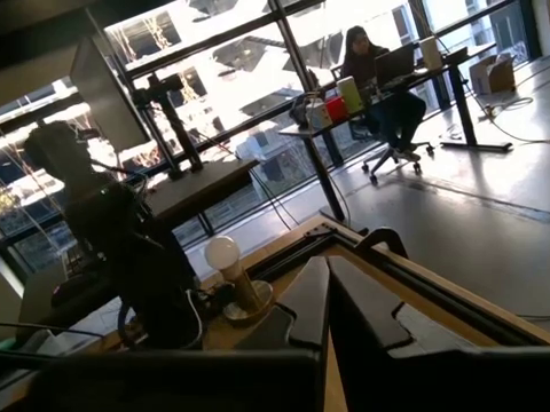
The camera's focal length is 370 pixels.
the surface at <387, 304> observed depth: 0.07 m
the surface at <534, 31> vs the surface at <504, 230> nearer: the surface at <504, 230>
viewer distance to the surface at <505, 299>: 1.52 m
